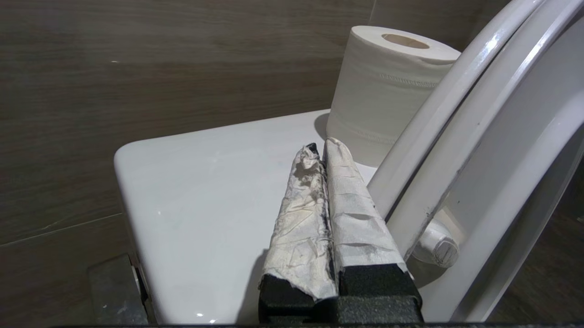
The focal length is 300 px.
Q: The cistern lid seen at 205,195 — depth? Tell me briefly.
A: Maybe 212 mm.
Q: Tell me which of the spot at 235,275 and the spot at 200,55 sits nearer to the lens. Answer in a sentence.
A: The spot at 235,275 is nearer the lens.
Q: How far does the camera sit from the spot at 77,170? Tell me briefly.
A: 327 mm or so.
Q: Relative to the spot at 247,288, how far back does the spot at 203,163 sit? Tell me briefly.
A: Roughly 84 mm farther from the camera.
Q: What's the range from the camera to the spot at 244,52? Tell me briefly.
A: 368 mm from the camera.
